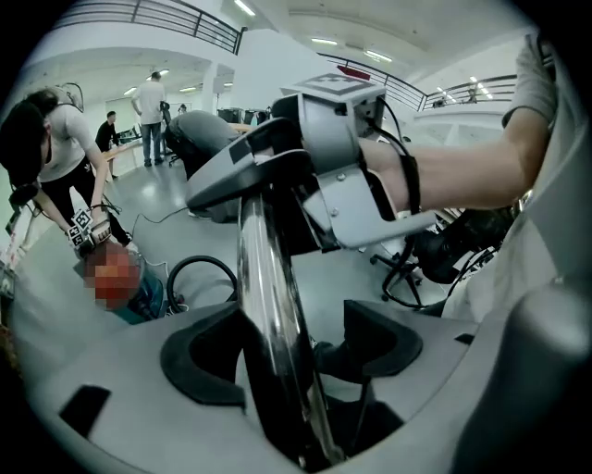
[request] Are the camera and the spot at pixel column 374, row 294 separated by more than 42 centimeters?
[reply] yes
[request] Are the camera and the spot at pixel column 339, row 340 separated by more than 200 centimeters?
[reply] no
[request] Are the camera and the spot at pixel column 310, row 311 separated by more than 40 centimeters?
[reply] yes
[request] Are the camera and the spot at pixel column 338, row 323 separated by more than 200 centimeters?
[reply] no
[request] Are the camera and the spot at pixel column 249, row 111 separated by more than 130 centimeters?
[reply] yes
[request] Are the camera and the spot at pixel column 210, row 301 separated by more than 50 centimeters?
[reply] yes
